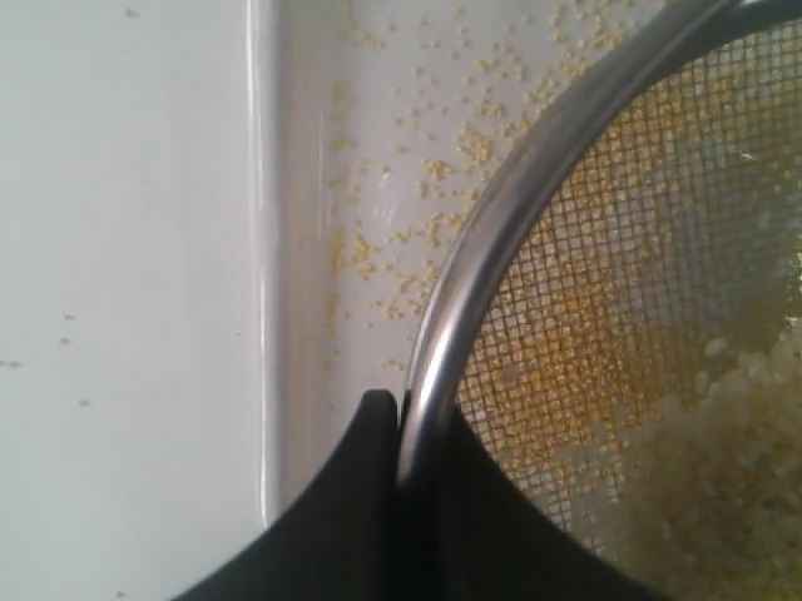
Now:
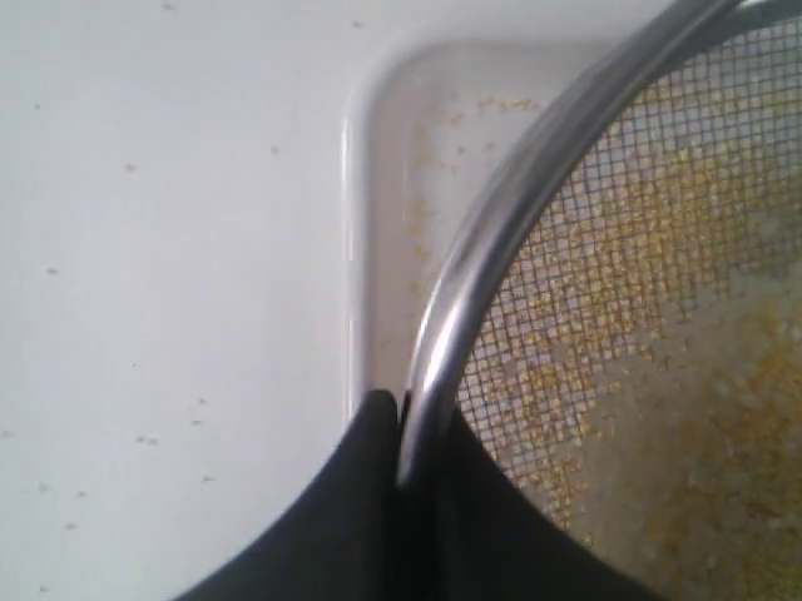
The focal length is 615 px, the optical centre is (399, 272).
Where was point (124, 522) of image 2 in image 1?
out of view
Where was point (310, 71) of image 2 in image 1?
out of view
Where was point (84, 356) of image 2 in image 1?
out of view
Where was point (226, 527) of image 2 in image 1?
[119, 451]
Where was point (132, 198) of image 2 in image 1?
out of view
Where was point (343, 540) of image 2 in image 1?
on the gripper
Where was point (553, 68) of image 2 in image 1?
out of view
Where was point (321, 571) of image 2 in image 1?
on the gripper
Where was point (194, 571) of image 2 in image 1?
[86, 499]
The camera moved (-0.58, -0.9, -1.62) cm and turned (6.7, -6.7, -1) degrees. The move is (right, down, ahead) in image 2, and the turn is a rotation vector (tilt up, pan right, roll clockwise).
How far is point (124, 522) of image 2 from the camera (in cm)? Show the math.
Same point in image 1: out of view, so can't triangulate
Depth: about 18.8 cm
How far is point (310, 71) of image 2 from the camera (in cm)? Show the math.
Same point in image 1: out of view, so can't triangulate
Depth: about 16.9 cm
